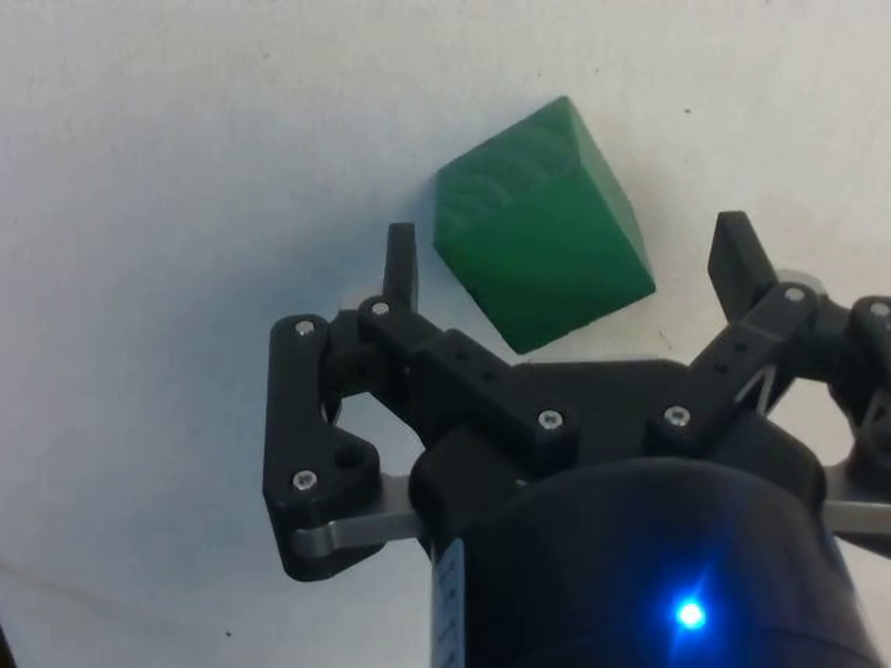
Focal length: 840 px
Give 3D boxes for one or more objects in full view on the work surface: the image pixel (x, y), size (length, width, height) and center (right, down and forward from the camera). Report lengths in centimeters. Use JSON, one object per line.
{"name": "green wooden block", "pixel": [533, 220], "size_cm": [5.1, 5.0, 5.1], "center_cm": [3.0, -3.6, 26.8]}

